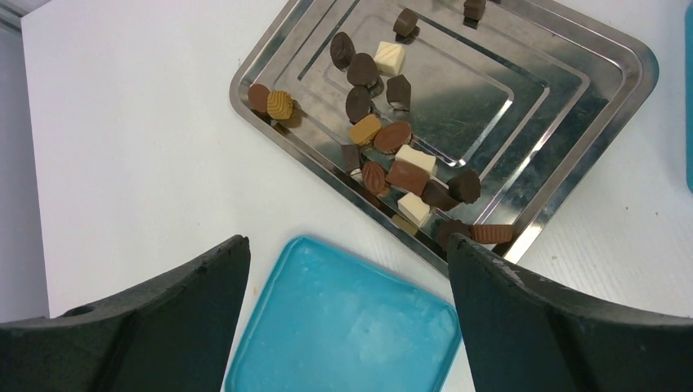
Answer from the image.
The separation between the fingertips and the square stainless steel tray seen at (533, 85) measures 10.6 inches.
